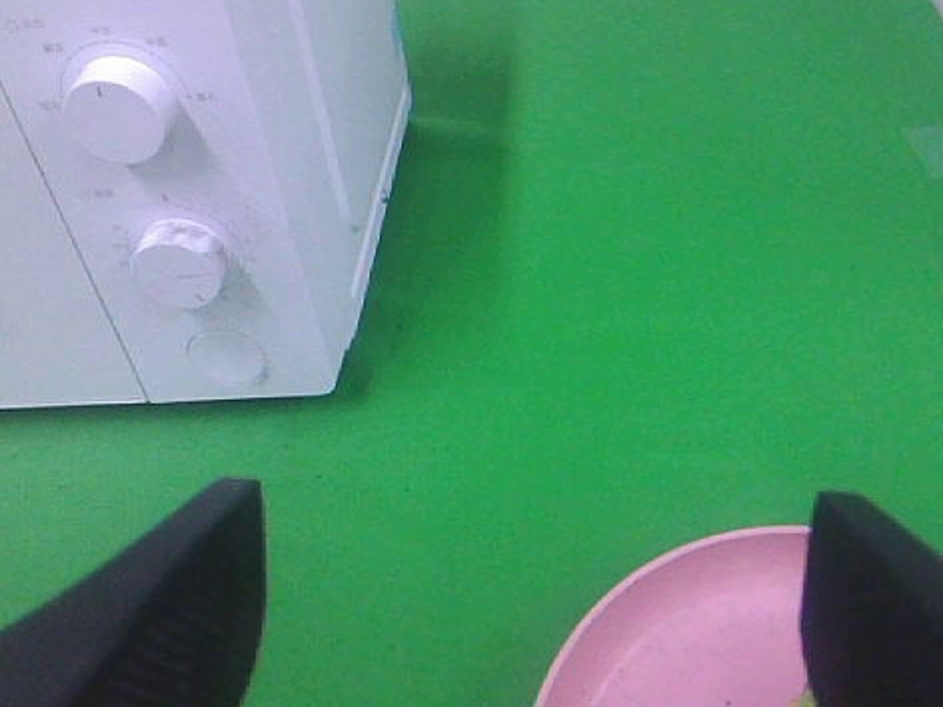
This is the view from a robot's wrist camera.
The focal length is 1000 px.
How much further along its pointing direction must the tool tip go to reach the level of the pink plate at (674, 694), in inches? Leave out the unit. 7.4
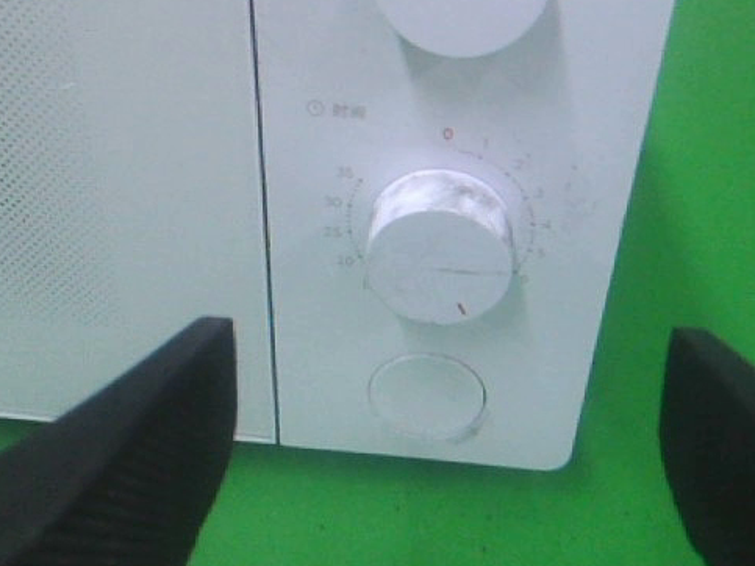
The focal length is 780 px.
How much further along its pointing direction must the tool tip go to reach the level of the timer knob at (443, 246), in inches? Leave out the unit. 2.7
